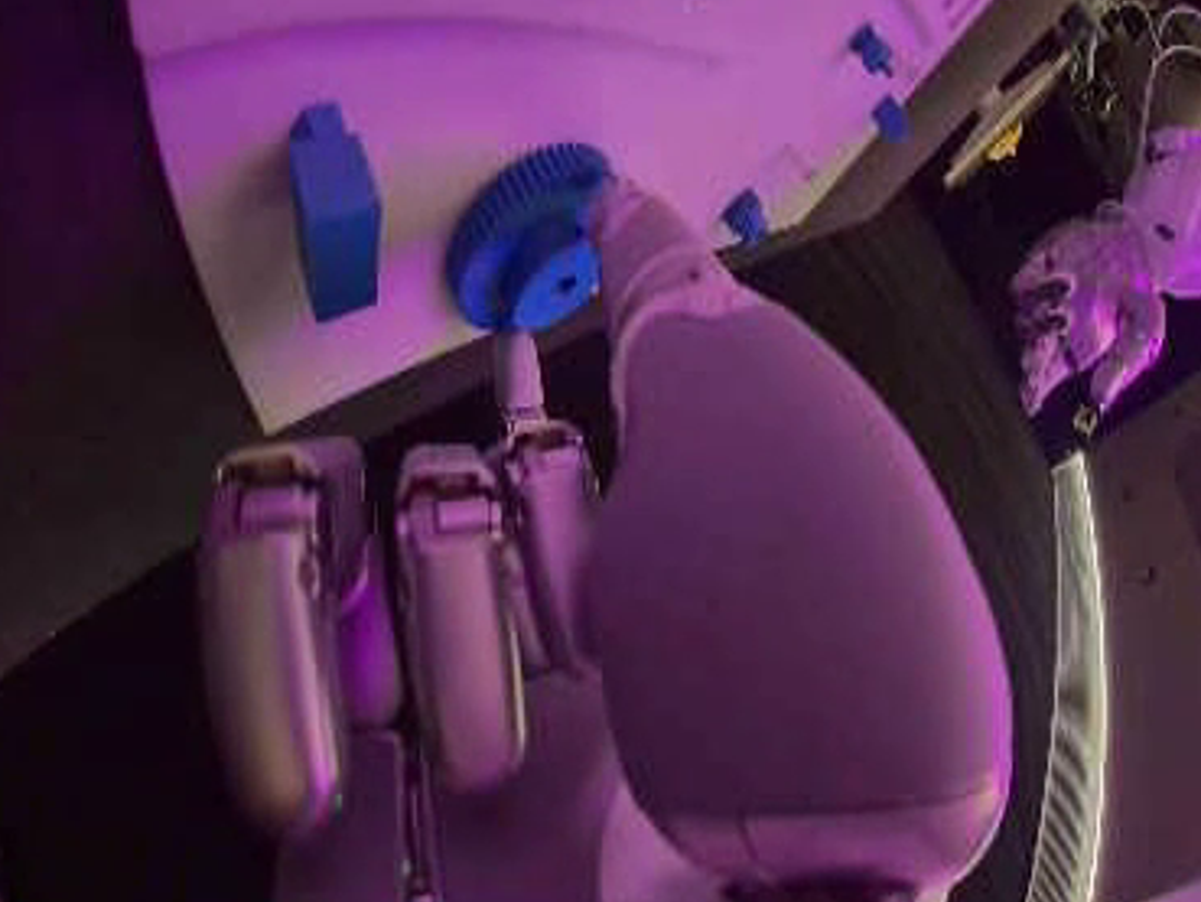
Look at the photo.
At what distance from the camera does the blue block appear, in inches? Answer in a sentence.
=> The depth of the blue block is 2.2 inches.
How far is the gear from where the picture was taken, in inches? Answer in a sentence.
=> The photo places the gear at a depth of 4.7 inches.
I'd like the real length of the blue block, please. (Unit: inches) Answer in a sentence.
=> Along its longest axis, the blue block measures 1.3 inches.
